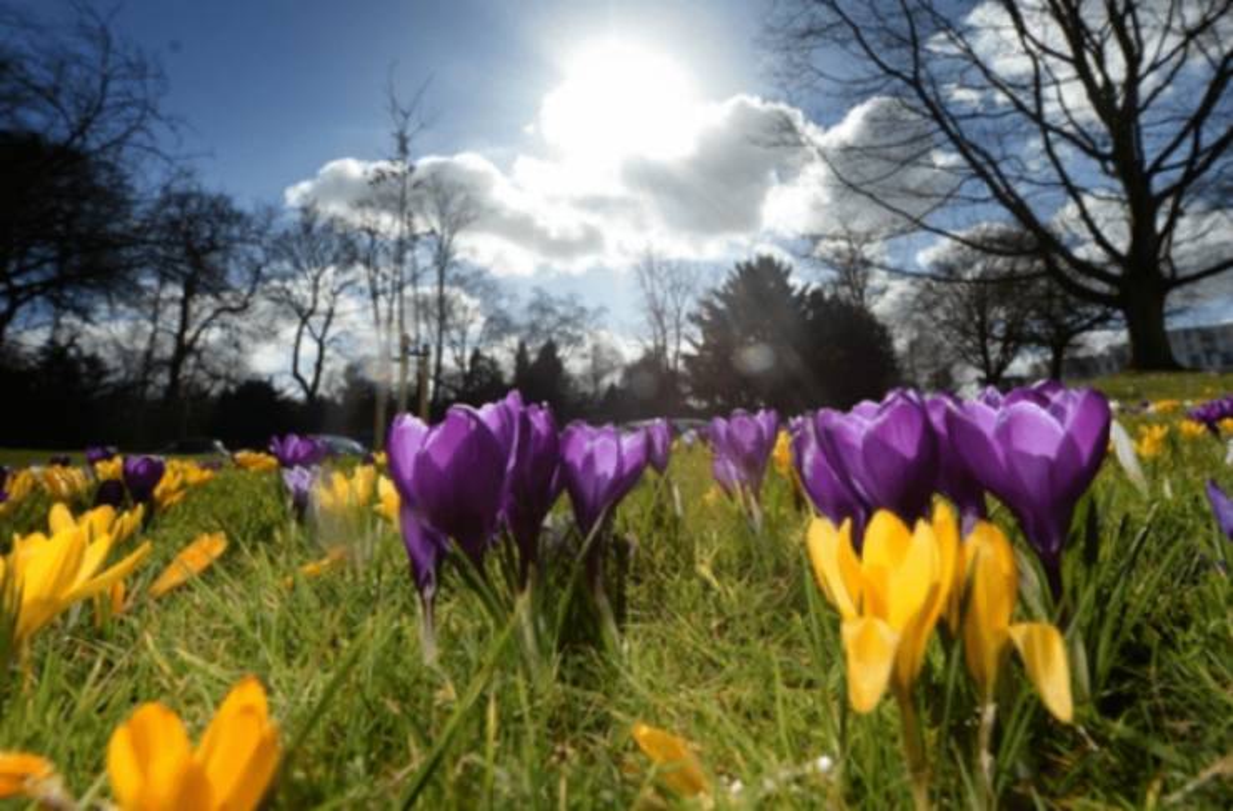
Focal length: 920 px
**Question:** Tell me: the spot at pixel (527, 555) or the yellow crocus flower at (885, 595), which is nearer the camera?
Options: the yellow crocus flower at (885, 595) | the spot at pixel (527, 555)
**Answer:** the yellow crocus flower at (885, 595)

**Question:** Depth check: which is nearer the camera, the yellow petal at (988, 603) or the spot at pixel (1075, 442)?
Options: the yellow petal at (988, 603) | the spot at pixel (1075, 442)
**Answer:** the yellow petal at (988, 603)

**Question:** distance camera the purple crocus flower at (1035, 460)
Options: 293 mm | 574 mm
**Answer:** 293 mm

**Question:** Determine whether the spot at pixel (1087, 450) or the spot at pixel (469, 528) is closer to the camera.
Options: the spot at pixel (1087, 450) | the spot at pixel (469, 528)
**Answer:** the spot at pixel (1087, 450)

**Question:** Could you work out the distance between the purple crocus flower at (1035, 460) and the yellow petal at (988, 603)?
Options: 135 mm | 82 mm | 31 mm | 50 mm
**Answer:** 82 mm

